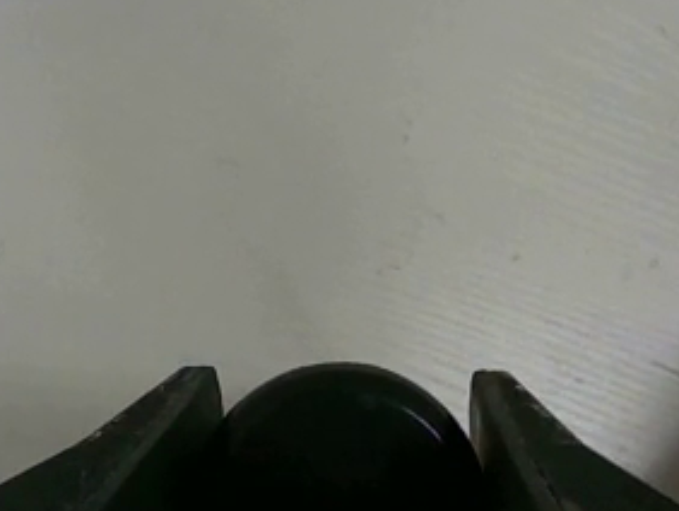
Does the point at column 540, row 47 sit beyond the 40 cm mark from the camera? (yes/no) No.
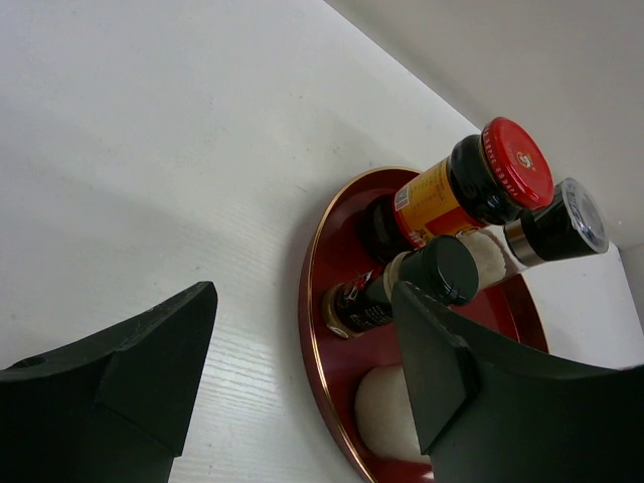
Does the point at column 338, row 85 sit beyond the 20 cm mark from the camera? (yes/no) Yes.
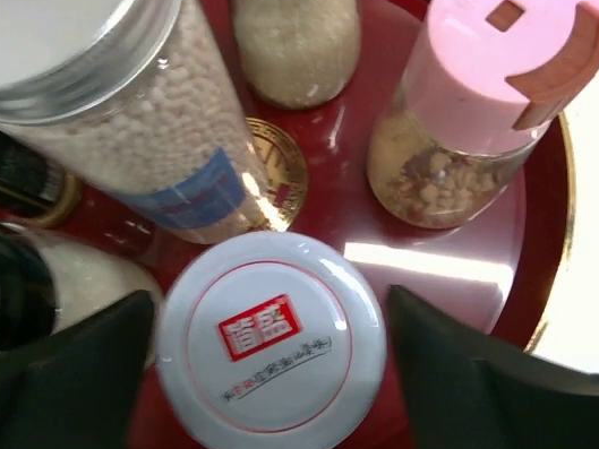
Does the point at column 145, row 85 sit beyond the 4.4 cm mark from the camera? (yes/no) Yes.
